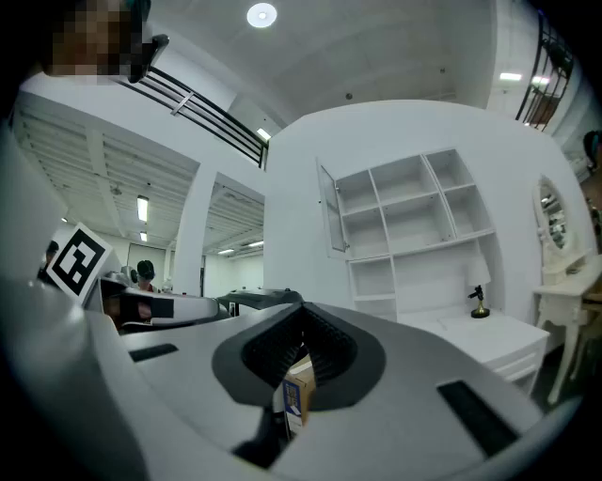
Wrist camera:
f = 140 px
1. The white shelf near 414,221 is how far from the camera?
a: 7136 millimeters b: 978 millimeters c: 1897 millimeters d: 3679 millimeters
b: 978 millimeters
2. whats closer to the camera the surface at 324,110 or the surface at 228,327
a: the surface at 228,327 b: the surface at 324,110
a: the surface at 228,327
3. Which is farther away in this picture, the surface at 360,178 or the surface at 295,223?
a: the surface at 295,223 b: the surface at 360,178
a: the surface at 295,223
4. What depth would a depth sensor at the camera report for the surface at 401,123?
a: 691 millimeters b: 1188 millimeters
b: 1188 millimeters
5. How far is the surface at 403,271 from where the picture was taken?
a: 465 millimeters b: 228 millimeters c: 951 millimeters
c: 951 millimeters
